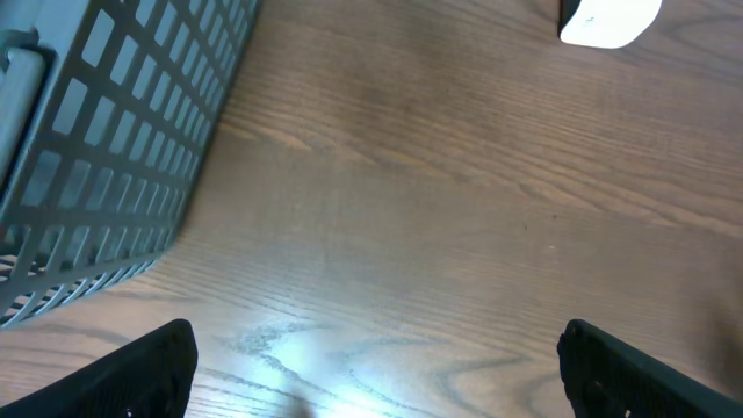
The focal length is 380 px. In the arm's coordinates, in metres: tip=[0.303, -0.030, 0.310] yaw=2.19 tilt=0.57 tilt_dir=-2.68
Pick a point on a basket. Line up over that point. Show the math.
Basket: pixel (105, 151)
Going straight down, the gripper lands at: (342, 272)
Offset right in the image ≈ -0.137 m
Offset up in the image ≈ 0.076 m
Image right, in the arm's axes = (cos(yaw), sin(yaw)) = (cos(2.19), sin(2.19)) = (-0.580, 0.814)
Image up, in the arm's axes = (-sin(yaw), cos(yaw)) = (-0.814, -0.580)
Move = offset right * image right + offset up * image up = -0.137 * (-0.580, 0.814) + 0.076 * (-0.814, -0.580) = (0.018, -0.156) m
New position = tip + move = (0.303, -0.030) + (0.018, -0.156) = (0.321, -0.186) m
Length of the move = sqrt(0.018^2 + (-0.156)^2) = 0.157 m
Lined up before the move (within 0.02 m)? 0.157 >= 0.02, so no
